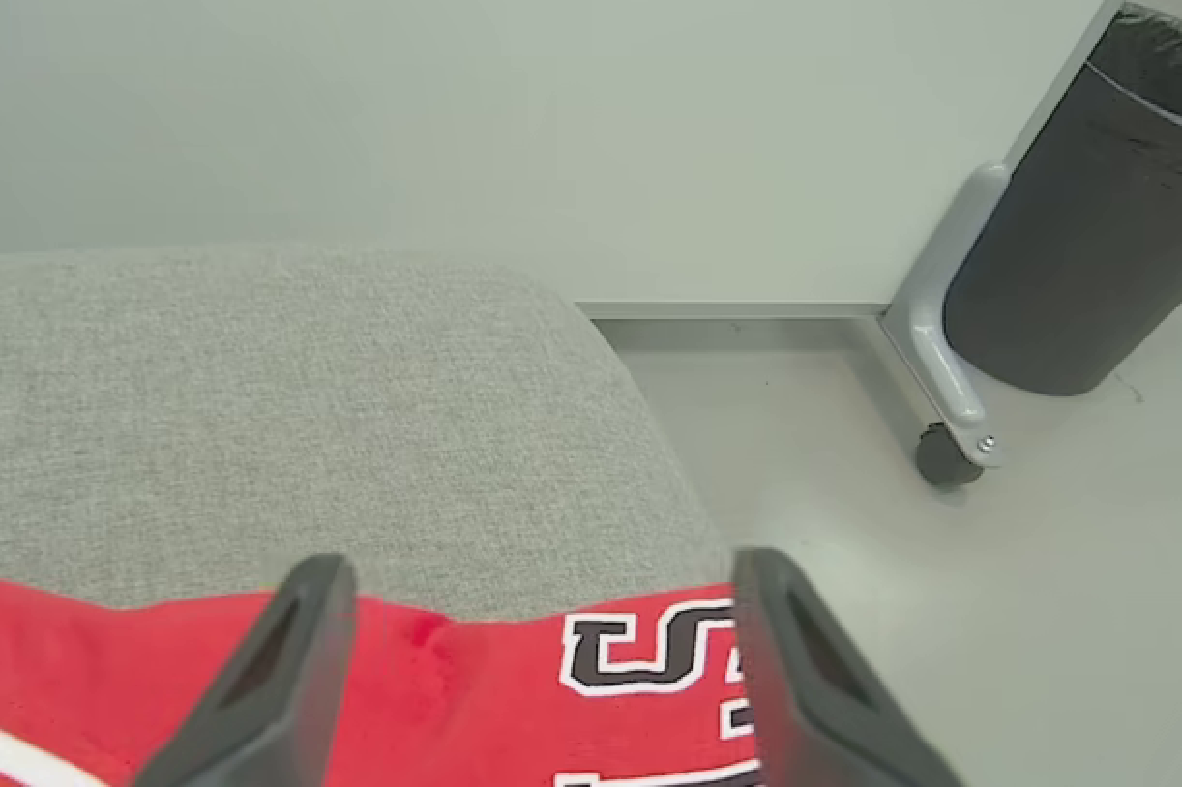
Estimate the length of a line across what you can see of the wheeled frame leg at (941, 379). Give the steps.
Physical size ≈ 26.4 cm
Endpoints: (938, 484), (946, 211)
Size in the image = √((946 − 938)² + (484 − 211)²) = 273 px
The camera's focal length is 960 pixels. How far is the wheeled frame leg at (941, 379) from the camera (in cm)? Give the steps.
Distance = focal length × physical size / size in the image = 960 × 26.4 / 273 = 92.8 cm
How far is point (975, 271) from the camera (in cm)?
100.0
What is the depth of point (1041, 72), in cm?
78.0
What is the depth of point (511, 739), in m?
0.206
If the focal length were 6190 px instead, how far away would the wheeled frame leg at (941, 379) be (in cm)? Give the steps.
Distance = focal length × physical size / size in the image = 6190 × 26.4 / 273 = 598.6 cm
